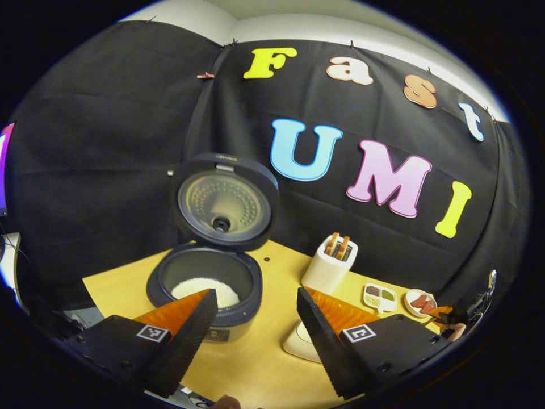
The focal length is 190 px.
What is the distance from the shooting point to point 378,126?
2.098ft

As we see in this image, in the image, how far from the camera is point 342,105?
683mm

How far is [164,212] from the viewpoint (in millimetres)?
909

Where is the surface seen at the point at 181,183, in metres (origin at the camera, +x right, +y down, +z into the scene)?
(-0.172, -0.046, 0.315)

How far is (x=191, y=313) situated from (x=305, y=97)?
3.142ft

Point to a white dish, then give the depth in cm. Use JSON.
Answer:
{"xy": [298, 341], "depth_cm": 28.8}

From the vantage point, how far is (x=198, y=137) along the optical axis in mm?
921

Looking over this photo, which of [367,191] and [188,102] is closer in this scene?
[367,191]

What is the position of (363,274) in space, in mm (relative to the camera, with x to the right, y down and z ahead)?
(447, 376, 735)

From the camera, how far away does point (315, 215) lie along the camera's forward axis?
31.87 inches

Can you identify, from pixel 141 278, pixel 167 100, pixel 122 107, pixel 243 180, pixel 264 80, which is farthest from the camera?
pixel 264 80

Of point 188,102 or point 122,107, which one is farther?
point 188,102

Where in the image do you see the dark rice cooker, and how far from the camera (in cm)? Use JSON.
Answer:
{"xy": [244, 304], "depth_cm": 27.2}

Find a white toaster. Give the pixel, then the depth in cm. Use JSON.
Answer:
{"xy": [328, 264], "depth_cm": 49.3}

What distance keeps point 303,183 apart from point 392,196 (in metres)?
0.415

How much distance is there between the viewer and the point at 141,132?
2.082ft

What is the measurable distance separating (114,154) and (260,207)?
752 mm

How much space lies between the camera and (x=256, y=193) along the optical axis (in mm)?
335

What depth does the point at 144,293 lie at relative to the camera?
0.328 metres

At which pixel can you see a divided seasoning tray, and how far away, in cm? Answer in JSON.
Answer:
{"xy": [378, 296], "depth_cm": 50.9}

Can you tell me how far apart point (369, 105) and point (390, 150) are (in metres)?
0.255
